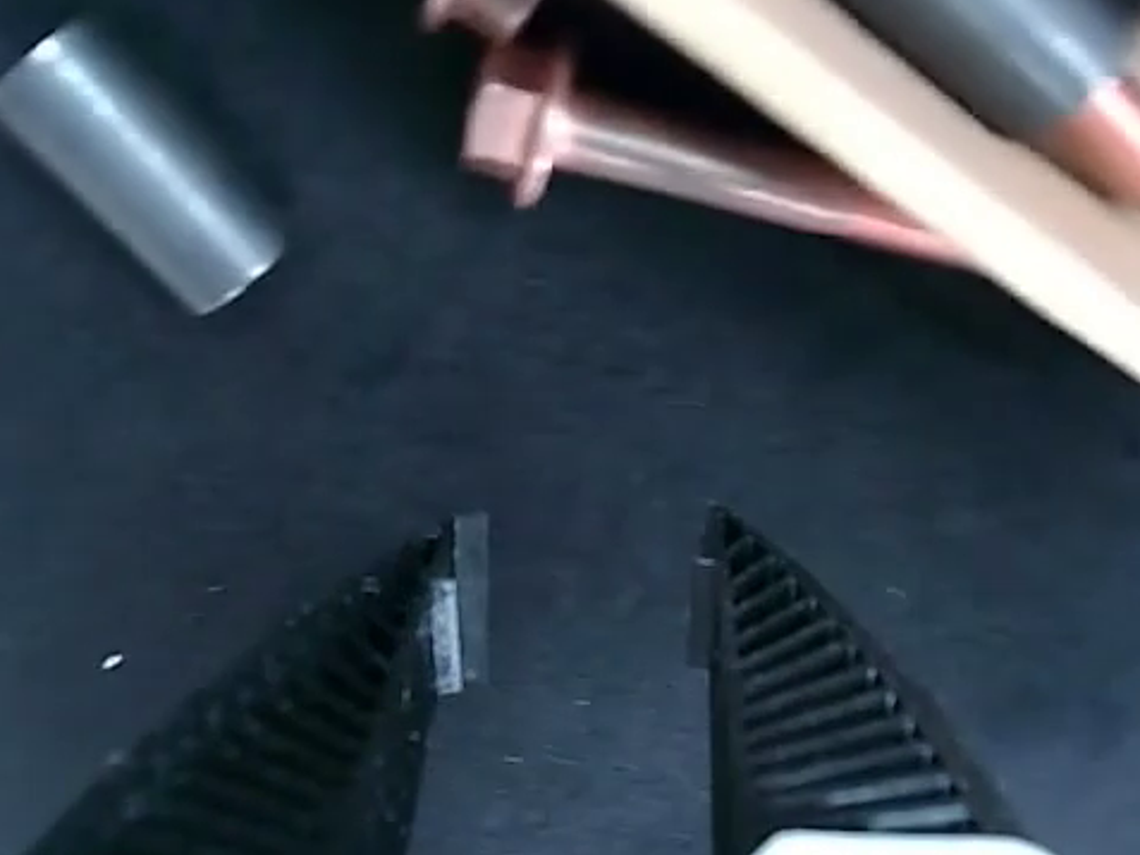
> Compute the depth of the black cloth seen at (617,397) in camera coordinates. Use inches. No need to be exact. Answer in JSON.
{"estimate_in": 6}
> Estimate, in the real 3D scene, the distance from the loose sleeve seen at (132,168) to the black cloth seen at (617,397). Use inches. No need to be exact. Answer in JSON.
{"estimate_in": 3}
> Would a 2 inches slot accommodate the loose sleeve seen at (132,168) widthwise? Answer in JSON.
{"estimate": true}
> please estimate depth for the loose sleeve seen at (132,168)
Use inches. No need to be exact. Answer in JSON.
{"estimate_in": 5}
